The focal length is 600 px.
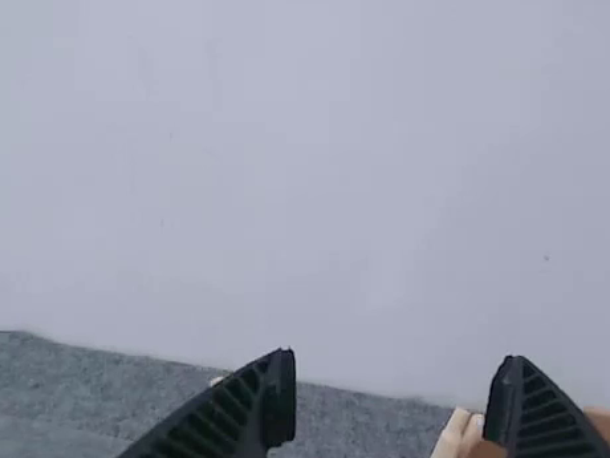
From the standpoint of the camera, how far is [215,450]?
96 mm

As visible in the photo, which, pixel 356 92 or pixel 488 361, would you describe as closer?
pixel 356 92

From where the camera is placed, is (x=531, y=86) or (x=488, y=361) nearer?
(x=531, y=86)

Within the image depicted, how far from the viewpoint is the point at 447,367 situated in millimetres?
435

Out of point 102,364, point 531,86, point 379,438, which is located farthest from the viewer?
point 102,364

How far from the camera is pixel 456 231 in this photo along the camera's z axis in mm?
398

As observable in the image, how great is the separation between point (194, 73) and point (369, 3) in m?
0.121

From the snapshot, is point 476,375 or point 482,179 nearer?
point 482,179

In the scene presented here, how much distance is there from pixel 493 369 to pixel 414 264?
101mm

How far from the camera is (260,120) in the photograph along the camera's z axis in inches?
15.71

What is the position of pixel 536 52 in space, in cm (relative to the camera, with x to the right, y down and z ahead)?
(13.6, -10.4, 34.9)

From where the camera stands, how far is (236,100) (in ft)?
1.306

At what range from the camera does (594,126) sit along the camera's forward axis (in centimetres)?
35.7

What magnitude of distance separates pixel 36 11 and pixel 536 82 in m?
0.320

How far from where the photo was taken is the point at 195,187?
42.7 cm

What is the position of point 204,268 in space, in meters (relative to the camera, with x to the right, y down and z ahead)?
(-0.074, 0.030, 0.449)

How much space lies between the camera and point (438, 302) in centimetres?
41.9

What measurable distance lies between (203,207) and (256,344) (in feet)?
0.376

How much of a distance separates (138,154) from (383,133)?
0.172 metres

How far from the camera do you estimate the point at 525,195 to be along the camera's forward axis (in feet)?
1.247

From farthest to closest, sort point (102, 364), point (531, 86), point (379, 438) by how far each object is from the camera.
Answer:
point (102, 364) > point (379, 438) > point (531, 86)

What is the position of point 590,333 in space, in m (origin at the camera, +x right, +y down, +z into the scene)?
(0.198, 0.073, 0.404)

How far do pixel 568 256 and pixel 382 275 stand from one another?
0.125 metres
